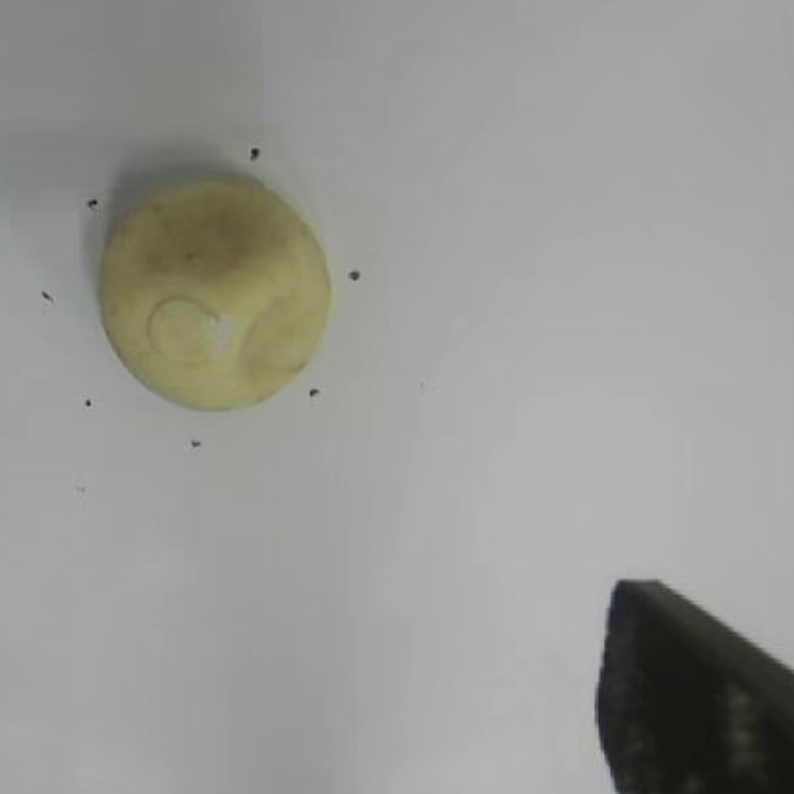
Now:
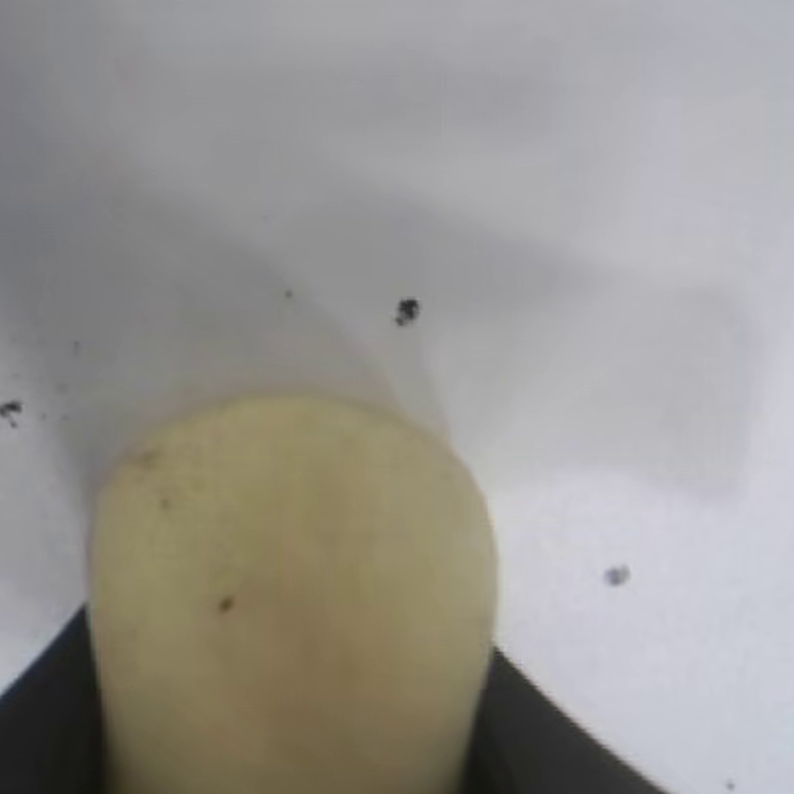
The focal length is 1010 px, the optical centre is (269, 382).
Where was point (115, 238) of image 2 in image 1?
[134, 131]
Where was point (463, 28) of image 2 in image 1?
[267, 43]
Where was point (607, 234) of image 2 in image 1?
[334, 124]
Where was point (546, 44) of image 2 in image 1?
[300, 48]
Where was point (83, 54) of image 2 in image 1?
[122, 57]
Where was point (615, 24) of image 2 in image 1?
[325, 40]
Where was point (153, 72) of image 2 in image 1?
[149, 63]
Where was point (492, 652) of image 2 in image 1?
on the gripper
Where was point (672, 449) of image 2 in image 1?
[374, 221]
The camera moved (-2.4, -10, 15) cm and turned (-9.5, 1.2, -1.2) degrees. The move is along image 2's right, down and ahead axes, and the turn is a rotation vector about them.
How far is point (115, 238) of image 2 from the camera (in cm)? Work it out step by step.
Match in image 1: (134, 131)
Lens distortion: small
Without the rotation = (134, 131) rotated by (9.5, -1.2, 1.2) degrees = (111, -61)
Shift in y = -61 − 238 = -299 px
Pixels from centre = -61 − 382 = -443 px
Depth = (focal length × move down − pixels from centre × move ahead) ÷ shift = (1010 × (-10) − (-443) × 15) ÷ (-299) = (-10100 − (-6645)) ÷ (-299) = -3455 ÷ (-299) = 11.6 cm
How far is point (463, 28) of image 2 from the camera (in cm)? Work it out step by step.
Match in image 1: (267, 43)
Lens distortion: small
Without the rotation = (267, 43) rotated by (9.5, -1.2, 1.2) degrees = (254, -157)
Shift in x = 254 − 463 = -209 px
Pixels from centre = 254 − 269 = -15 px
Depth = (focal length × move right − pixels from centre × move ahead) ÷ shift = (1010 × (-2.4) − (-15) × 15) ÷ (-209) = (-2424 − (-225)) ÷ (-209) = -2199 ÷ (-209) = 10.5 cm
